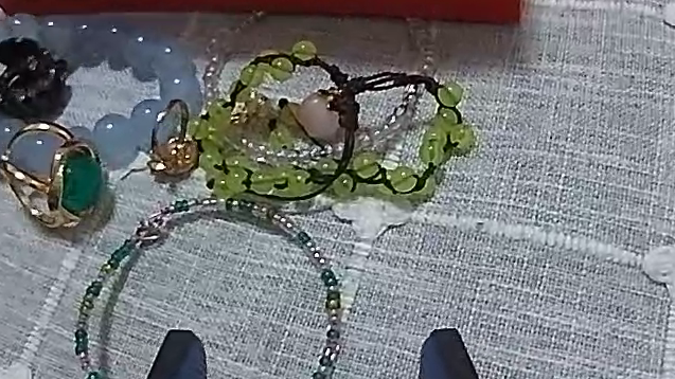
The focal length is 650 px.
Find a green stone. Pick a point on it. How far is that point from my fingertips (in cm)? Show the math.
Where the fingertips would meet: pixel (326, 363), depth ~ 12.9 cm
Green stone: pixel (81, 170), depth ~ 15.5 cm
Ahead = object depth - fingertip depth = 15.5 - 12.9 = 2.6 cm
Right of the fingertips ~ -6.1 cm
Down from the fingertips ~ -4.0 cm
Total distance = sqrt(ahead**2 + right**2 + down**2) = sqrt(2.6**2 + (-6.1)**2 + (-4.0)**2) = 7.7 cm
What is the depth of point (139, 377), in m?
0.142
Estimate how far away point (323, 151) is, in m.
0.155
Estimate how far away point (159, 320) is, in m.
0.148
